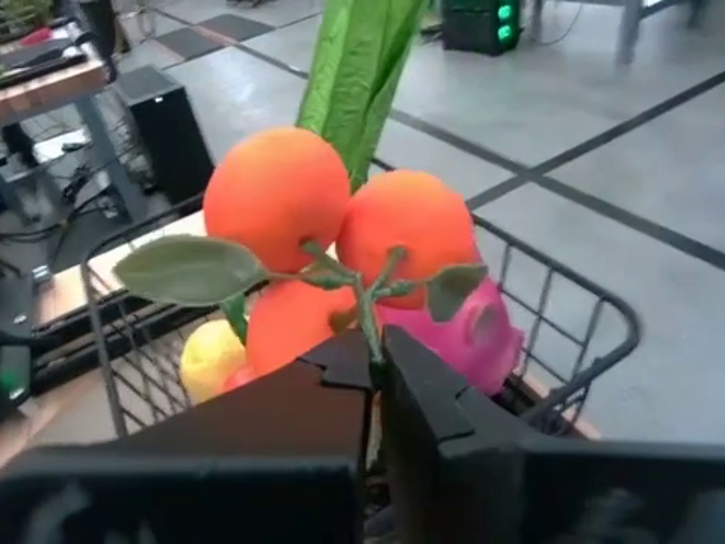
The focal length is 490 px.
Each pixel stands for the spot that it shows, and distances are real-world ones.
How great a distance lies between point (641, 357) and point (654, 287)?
0.949 feet

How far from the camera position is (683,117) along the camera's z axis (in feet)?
7.572

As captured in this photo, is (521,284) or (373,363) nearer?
(373,363)

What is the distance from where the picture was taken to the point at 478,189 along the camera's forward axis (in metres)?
2.109

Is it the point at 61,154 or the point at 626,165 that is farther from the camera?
the point at 61,154

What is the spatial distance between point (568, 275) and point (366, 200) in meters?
0.146

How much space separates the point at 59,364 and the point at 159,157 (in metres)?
1.798

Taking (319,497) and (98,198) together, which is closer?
(319,497)

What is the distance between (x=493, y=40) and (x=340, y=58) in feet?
11.224

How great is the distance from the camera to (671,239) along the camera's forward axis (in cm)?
169.9

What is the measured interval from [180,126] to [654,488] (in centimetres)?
220.0

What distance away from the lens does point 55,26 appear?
200.2cm

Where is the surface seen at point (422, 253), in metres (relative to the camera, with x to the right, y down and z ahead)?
(0.017, -0.005, 0.144)

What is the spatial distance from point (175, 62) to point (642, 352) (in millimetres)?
4418

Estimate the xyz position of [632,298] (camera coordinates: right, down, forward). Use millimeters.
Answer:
(798, 79, 1528)

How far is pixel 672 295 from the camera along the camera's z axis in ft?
4.950

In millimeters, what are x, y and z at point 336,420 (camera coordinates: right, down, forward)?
(-4, 19, 64)

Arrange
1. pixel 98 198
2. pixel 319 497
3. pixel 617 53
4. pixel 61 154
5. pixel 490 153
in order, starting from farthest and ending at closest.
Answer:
pixel 617 53 → pixel 61 154 → pixel 490 153 → pixel 98 198 → pixel 319 497

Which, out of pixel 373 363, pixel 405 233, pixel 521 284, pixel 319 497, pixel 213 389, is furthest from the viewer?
pixel 521 284

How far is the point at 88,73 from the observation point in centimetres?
136.3

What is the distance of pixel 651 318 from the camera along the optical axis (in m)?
1.457

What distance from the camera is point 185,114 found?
6.499 feet

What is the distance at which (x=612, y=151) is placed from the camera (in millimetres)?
2182
